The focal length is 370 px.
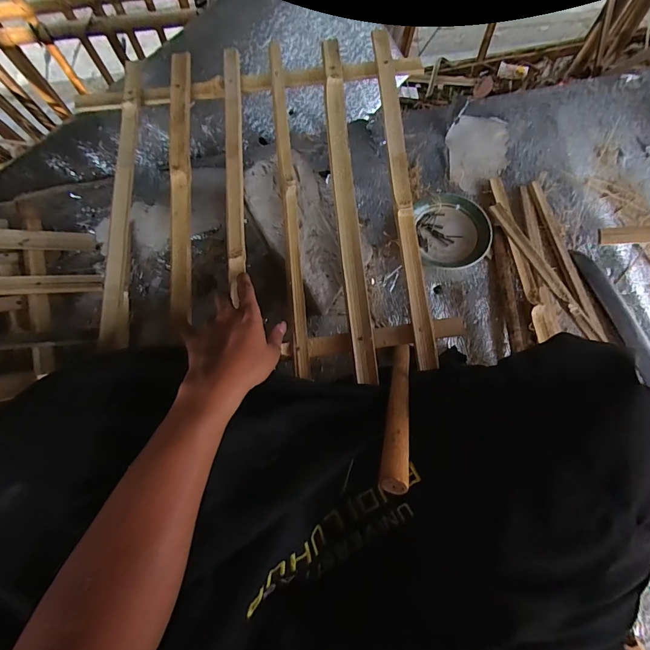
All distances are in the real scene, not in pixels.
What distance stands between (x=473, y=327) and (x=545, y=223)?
0.719ft

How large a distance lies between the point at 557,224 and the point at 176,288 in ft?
1.93

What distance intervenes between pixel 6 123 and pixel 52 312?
1.24 m

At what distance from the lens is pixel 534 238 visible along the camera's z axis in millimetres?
592

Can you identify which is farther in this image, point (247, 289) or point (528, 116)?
point (528, 116)

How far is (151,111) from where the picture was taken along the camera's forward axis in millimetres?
691

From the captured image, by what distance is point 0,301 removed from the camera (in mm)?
482

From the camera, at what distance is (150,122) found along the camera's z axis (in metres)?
0.69

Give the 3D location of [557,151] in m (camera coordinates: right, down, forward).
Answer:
(0.398, -0.298, 0.635)

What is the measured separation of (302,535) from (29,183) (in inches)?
29.79

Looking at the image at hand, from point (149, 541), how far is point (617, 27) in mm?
1789

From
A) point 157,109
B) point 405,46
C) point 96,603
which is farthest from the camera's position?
point 405,46

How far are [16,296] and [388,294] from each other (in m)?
0.52

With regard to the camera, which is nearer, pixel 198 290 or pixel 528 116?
pixel 198 290

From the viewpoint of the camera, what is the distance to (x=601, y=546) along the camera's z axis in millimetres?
296

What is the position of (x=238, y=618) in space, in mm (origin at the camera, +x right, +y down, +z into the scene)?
(-70, 239, 301)

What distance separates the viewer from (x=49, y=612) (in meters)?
0.25

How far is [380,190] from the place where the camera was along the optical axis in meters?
0.61

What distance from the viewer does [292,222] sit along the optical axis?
485mm

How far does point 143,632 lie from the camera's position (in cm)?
25.9

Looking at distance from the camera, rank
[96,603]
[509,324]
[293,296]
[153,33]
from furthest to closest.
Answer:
[153,33] > [509,324] > [293,296] > [96,603]

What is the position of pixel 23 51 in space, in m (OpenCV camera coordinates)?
(-0.823, -0.749, 1.011)

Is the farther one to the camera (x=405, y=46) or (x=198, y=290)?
(x=405, y=46)
